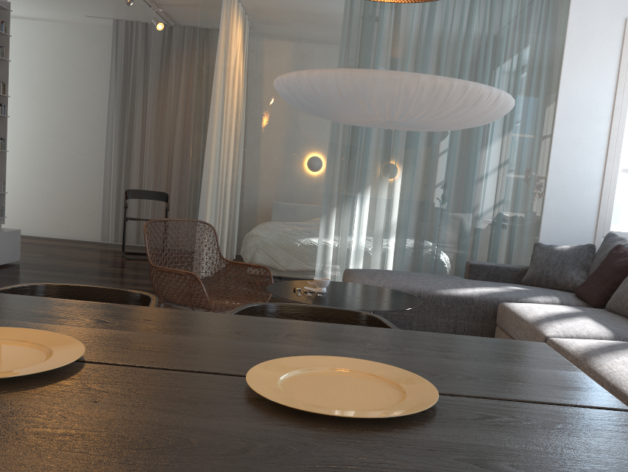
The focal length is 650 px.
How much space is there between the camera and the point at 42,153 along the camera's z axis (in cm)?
866

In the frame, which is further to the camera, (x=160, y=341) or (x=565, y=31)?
(x=565, y=31)

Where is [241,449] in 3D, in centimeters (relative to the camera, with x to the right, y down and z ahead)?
(-10, 30, 90)

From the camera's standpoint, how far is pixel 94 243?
8524 millimetres

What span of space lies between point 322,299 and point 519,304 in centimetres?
143

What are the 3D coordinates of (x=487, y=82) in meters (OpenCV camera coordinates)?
(1.37, -1.21, 5.17)

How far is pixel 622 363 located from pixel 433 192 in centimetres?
277

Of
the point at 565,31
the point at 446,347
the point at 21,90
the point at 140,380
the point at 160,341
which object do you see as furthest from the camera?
the point at 21,90

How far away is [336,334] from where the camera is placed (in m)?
1.65

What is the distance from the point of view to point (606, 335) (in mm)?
3225

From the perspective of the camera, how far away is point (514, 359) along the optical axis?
1541mm

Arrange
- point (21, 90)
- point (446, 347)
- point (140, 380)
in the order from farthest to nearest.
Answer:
point (21, 90) → point (446, 347) → point (140, 380)

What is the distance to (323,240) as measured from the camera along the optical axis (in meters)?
5.31

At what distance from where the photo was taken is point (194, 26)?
8115 mm

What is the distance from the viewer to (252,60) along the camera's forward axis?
5.22m

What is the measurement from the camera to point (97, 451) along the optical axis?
859 mm

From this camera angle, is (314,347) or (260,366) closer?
(260,366)

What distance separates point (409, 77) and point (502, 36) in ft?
7.20

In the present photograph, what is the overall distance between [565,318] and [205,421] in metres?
3.00

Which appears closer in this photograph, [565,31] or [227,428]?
[227,428]

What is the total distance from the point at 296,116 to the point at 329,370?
412 cm

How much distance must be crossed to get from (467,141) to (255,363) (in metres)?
4.23

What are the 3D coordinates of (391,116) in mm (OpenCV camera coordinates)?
(436, -671, 3685)
